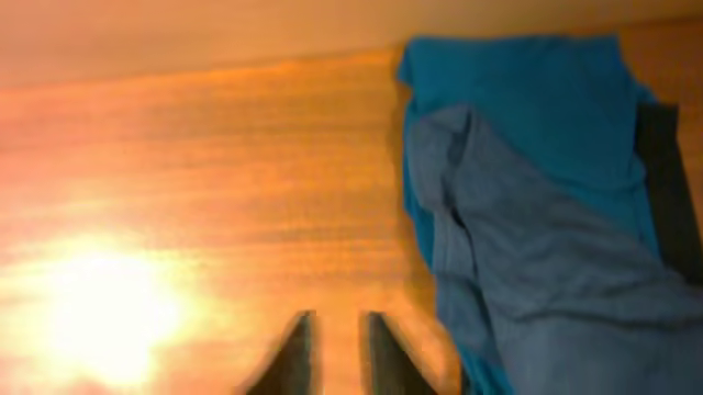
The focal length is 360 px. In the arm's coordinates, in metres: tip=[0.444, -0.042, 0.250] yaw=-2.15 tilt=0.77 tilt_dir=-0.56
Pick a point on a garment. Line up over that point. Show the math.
Garment: at (591, 325)
Going straight down, the gripper lands at: (353, 324)
Offset right in the picture ~ 0.187 m
Offset up in the picture ~ -0.001 m
Picture right, in the arm's axes = (cos(yaw), sin(yaw)) = (cos(-2.15), sin(-2.15)) = (-0.547, -0.837)
Picture up, in the arm's axes = (-sin(yaw), cos(yaw)) = (0.837, -0.547)
Move = offset right * picture right + offset up * picture up = 0.187 * (-0.547, -0.837) + (-0.001) * (0.837, -0.547) = (-0.103, -0.156) m
Goal = tip + move = (0.444, -0.042) + (-0.103, -0.156) = (0.341, -0.198) m
Length of the move = sqrt((-0.103)**2 + (-0.156)**2) = 0.187 m
Already lined up (within 0.02 m)? 0.187 >= 0.02, so no
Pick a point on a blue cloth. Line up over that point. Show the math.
Blue cloth: at (550, 87)
Going straight down, the gripper lands at: (353, 324)
Offset right in the picture ~ 0.214 m
Offset up in the picture ~ 0.241 m
Picture right, in the arm's axes = (cos(yaw), sin(yaw)) = (cos(-2.15), sin(-2.15)) = (-0.547, -0.837)
Picture up, in the arm's axes = (-sin(yaw), cos(yaw)) = (0.837, -0.547)
Move = offset right * picture right + offset up * picture up = 0.214 * (-0.547, -0.837) + 0.241 * (0.837, -0.547) = (0.085, -0.311) m
Goal = tip + move = (0.444, -0.042) + (0.085, -0.311) = (0.529, -0.353) m
Length of the move = sqrt(0.085**2 + (-0.311)**2) = 0.322 m
Already lined up (within 0.02 m)? 0.322 >= 0.02, so no
